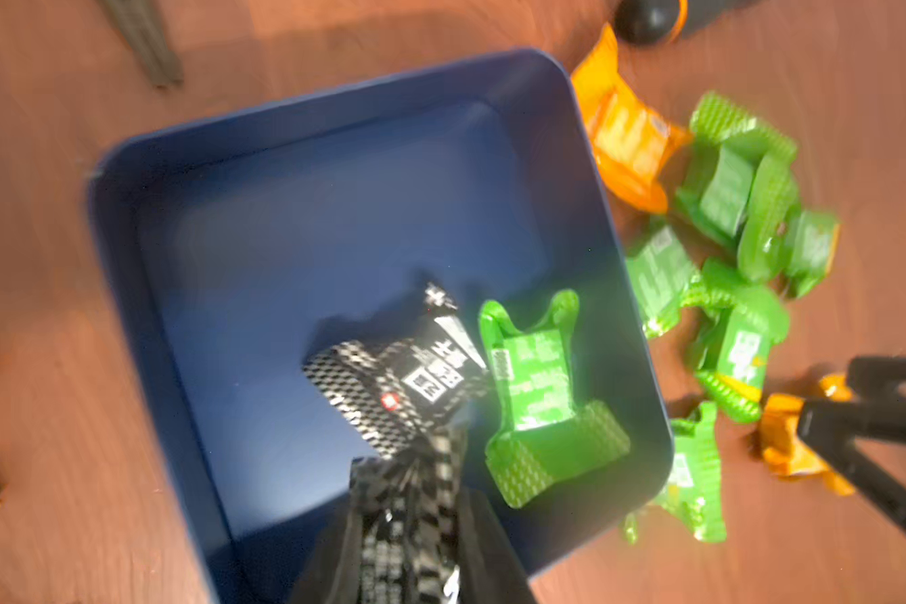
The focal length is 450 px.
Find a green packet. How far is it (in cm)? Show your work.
Location: (663, 272)
Endpoints: (649, 225), (677, 324)
Size in the image = √((677 - 649)² + (324 - 225)²) = 103 px
Actual size ≈ 5.6 cm
Depth = focal length · actual size / size in the image = 450 · 5.6 / 103 = 24.5 cm
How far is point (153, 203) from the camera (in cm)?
19.5
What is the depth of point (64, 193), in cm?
18.7
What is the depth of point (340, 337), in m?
0.213
